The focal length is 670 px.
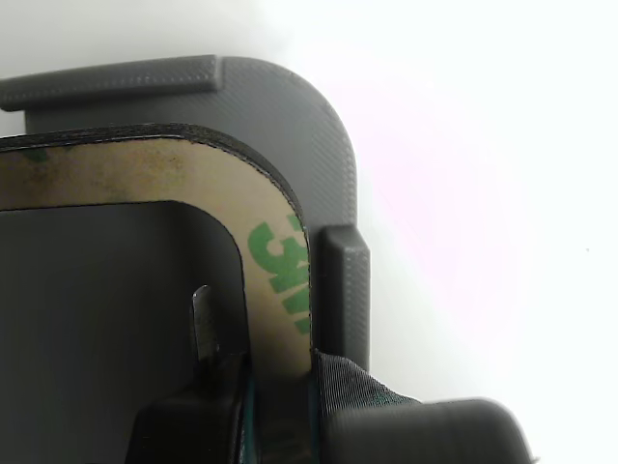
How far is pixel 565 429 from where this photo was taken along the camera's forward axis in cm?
25.4

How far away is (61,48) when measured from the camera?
0.196 metres

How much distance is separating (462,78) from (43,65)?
14.1 cm

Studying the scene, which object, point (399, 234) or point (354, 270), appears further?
point (399, 234)

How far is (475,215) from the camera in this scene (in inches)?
8.83

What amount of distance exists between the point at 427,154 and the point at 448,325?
2.45 inches

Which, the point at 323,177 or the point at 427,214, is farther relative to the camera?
the point at 427,214

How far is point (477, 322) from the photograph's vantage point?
235 millimetres

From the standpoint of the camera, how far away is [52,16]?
0.632 ft

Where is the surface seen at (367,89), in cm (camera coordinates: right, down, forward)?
(1.5, -5.1, 21.0)

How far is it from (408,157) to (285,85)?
0.069 meters

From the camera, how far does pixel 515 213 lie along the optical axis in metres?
0.226

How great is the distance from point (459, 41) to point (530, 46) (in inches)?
1.05

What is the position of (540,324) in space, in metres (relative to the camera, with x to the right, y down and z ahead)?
(0.083, 0.029, 0.238)

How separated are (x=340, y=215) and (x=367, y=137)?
0.174 ft

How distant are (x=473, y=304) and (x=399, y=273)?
31 mm

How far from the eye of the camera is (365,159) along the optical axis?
216 mm

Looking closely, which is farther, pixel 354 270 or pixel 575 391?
pixel 575 391

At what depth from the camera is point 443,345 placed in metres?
0.237

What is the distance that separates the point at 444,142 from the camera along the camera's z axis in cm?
21.7

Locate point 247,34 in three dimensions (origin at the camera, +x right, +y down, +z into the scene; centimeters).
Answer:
(-2.3, -6.8, 20.1)
